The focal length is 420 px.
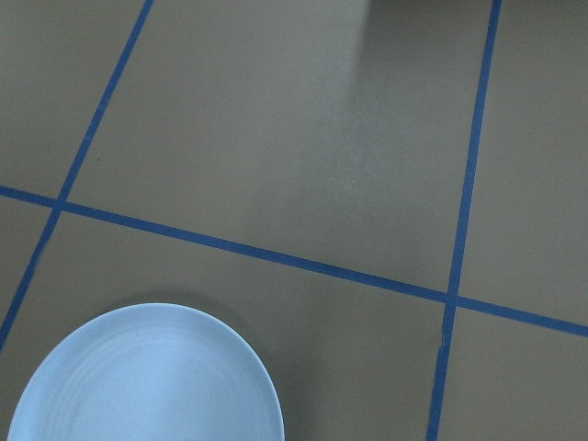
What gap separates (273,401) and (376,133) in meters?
0.28

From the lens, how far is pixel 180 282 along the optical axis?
1.343ft

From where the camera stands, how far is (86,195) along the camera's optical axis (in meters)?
0.43

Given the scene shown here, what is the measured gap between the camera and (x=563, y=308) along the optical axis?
0.40 metres

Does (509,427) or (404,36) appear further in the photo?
(404,36)

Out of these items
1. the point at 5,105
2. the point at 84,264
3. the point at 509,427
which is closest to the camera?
the point at 509,427

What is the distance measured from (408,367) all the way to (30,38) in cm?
54.6

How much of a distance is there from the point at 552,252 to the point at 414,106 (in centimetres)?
20.2

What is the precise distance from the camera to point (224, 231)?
0.42 metres

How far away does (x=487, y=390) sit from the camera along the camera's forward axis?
37.8cm

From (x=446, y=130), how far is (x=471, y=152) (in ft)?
0.11

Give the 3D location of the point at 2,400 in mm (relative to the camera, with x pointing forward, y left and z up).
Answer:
(381, 264, -163)

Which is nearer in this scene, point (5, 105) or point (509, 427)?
point (509, 427)

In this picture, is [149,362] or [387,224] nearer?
[149,362]

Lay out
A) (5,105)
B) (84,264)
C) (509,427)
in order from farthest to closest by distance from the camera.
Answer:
1. (5,105)
2. (84,264)
3. (509,427)

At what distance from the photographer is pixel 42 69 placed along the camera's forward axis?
18.86 inches

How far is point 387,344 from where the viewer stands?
1.280ft

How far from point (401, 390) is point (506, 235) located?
0.598ft

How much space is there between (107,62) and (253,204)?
24.0 centimetres

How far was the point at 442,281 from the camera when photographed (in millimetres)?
406

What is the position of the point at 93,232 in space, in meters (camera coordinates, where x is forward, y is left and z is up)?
(0.424, 0.201, -0.014)

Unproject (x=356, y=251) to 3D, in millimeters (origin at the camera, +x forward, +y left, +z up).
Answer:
(415, -59, -31)

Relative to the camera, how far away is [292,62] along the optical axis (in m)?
0.48
